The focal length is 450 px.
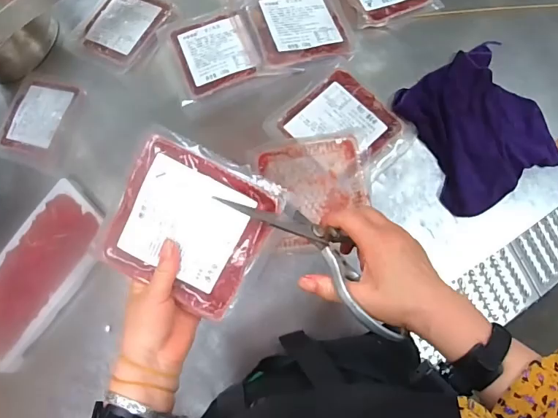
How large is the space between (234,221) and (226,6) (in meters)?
0.411

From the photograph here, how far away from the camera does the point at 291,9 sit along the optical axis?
0.627 m

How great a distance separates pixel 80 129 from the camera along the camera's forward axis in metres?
0.623

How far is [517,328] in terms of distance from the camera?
4.352 feet

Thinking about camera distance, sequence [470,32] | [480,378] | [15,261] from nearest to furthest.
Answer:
[480,378], [15,261], [470,32]

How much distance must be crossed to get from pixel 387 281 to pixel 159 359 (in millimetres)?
216

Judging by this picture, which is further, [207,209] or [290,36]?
[290,36]

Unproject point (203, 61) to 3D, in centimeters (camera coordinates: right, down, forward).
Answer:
(-10.8, -21.8, 62.4)

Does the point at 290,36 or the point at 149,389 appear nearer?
the point at 149,389

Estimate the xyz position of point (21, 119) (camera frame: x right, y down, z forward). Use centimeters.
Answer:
(-41.8, -15.3, 63.5)

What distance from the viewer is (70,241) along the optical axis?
1.851ft

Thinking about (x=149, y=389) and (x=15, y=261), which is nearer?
(x=149, y=389)

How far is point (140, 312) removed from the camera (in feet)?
1.281

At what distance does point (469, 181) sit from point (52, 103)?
630mm

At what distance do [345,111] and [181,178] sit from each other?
0.951 feet

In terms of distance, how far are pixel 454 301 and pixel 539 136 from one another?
1.206 feet

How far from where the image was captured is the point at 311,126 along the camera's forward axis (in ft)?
1.956

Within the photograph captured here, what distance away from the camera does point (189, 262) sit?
1.333ft

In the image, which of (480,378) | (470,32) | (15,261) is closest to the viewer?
(480,378)

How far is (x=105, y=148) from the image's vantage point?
61.3cm

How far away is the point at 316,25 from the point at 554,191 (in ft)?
1.405

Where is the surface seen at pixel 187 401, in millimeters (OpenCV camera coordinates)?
(-119, 254, 542)

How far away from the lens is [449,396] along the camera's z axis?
363 mm
